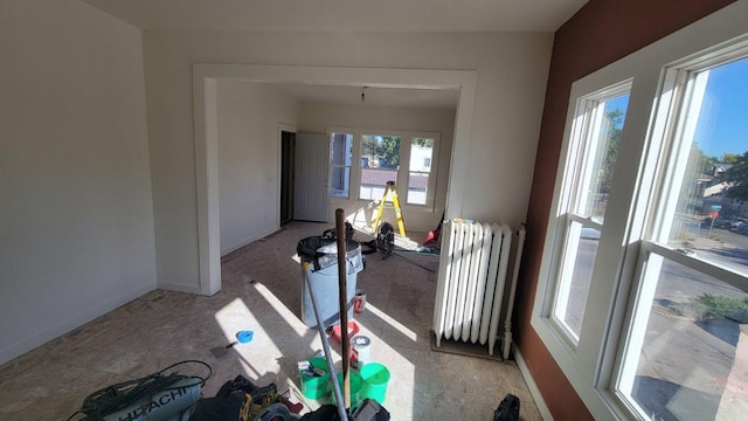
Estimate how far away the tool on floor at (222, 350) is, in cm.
228.1
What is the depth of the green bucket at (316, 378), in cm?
186.2
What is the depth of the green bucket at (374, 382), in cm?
186.6
